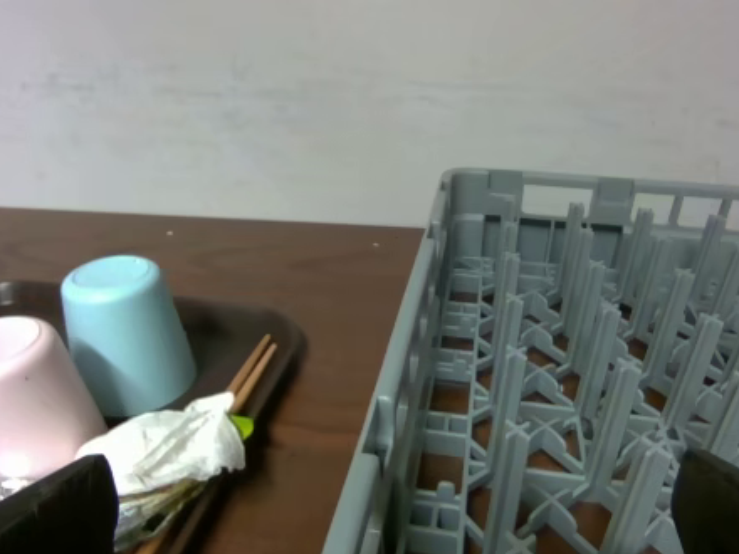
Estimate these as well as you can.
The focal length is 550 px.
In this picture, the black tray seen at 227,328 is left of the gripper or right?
Confirmed: left.
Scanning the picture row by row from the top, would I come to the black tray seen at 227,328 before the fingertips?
Yes.
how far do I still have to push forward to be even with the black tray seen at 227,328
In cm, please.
Roughly 30.9 cm.
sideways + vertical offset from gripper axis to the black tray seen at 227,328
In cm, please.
Go 13.5 cm to the left and 12.7 cm down.
